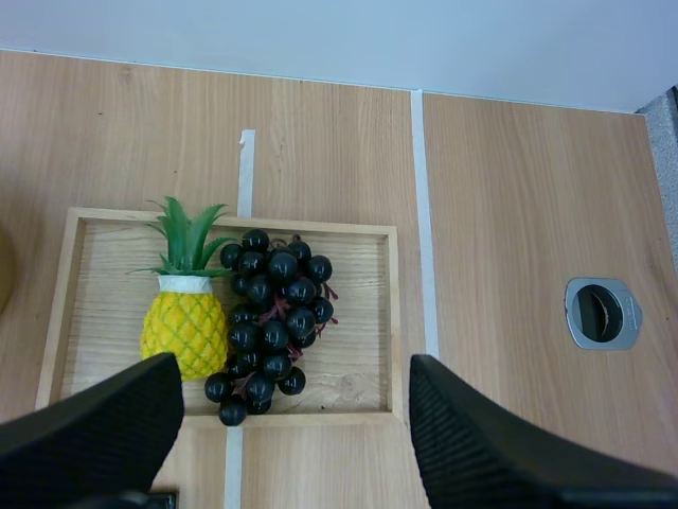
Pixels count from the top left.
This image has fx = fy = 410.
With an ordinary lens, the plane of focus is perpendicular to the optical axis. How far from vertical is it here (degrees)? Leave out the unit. 74
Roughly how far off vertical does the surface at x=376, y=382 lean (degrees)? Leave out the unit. 89
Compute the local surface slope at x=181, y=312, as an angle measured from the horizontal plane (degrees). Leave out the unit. 15
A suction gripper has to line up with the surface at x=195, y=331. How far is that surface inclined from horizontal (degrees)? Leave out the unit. 24
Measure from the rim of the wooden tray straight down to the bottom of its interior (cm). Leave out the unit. 1.6
